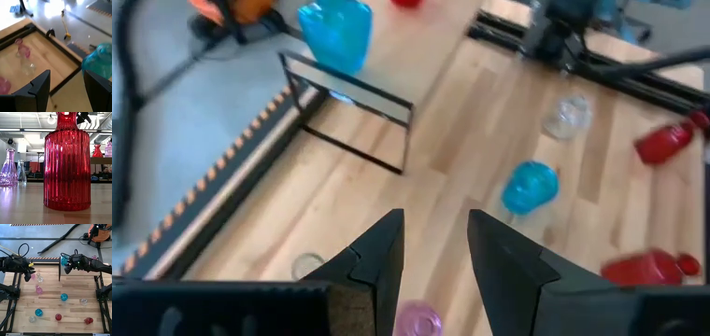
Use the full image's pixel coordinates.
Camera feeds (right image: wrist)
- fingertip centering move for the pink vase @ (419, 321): left by 1 mm; down by 290 mm
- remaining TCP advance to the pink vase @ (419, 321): 230 mm
